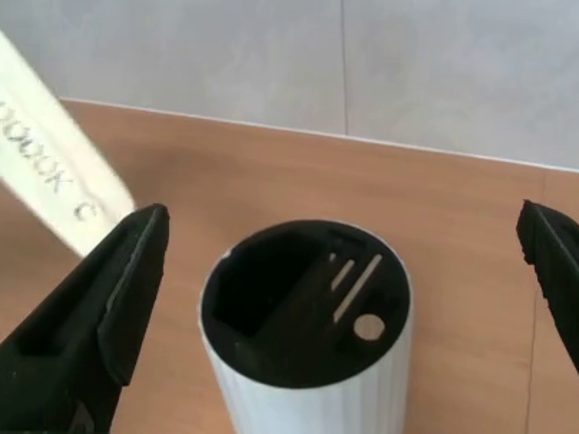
[request] For this photo, is pixel (430, 287) or pixel (346, 365) closer to the camera?
[reply] Pixel (346, 365).
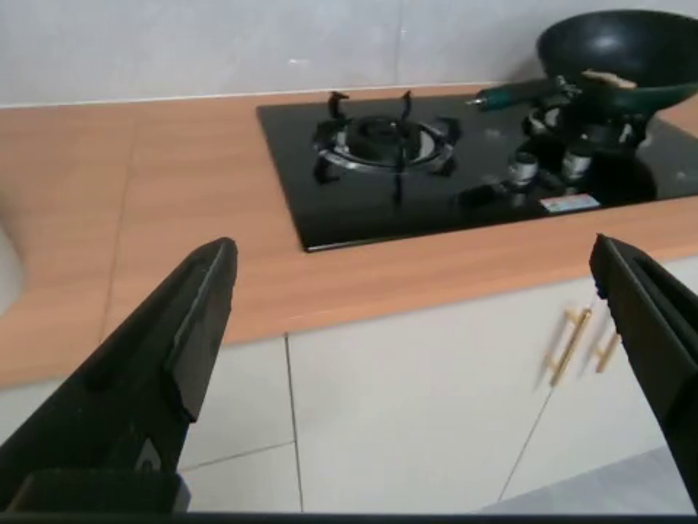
[request] For this photo, is pixel (665, 249) or pixel (294, 139) closer to the camera?
[reply] Pixel (665, 249).
